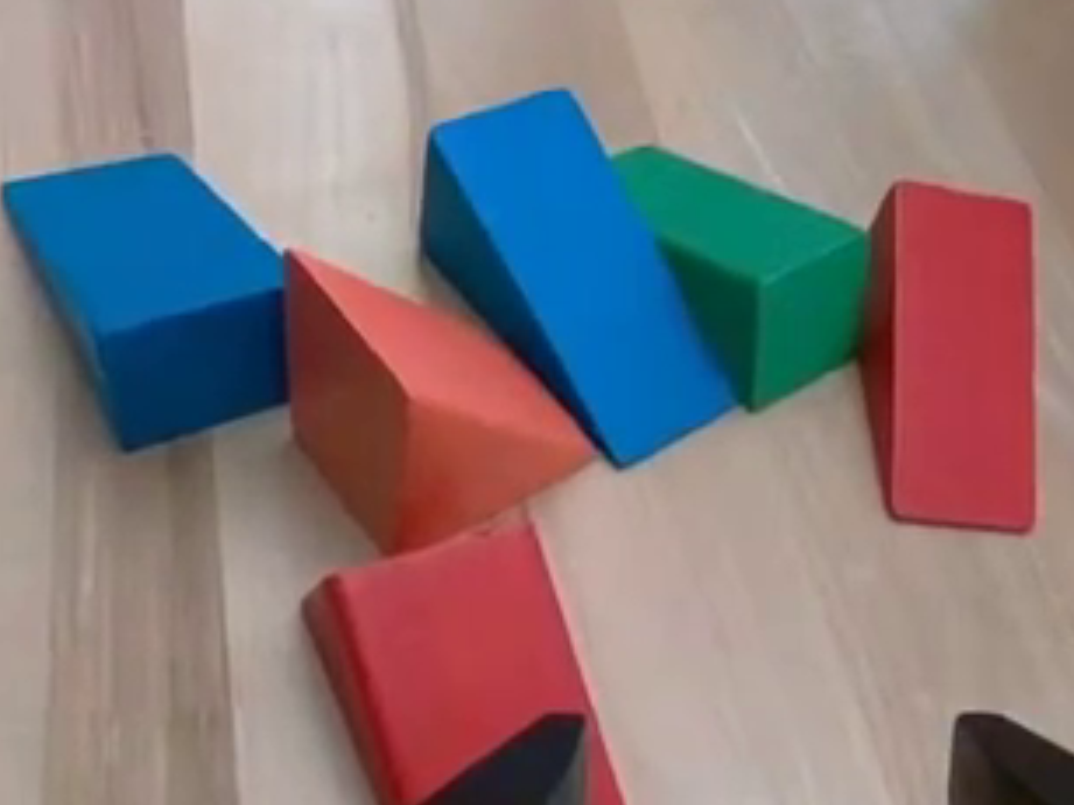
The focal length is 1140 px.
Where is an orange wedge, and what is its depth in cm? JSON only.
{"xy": [411, 397], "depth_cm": 14.4}
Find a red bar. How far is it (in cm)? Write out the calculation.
Position in the image: (956, 351)
Endpoints: (944, 186), (949, 526)
Size in pixels = √((949 - 944)² + (526 - 186)²) = 340 px
Physical size ≈ 6.4 cm
Depth = focal length × physical size / size in pixels = 1140 × 6.4 / 340 = 21.5 cm
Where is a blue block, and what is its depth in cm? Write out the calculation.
Position in the image: (166, 246)
Endpoints: (68, 328), (260, 235)
Size in pixels = √((260 - 68)² + (328 - 235)²) = 213 px
Physical size ≈ 3.2 cm
Depth = focal length × physical size / size in pixels = 1140 × 3.2 / 213 = 17.1 cm
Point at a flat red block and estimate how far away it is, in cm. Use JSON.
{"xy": [470, 712], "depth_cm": 14.5}
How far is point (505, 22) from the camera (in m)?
0.249
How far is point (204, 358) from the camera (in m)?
0.166
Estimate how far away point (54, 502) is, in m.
0.164
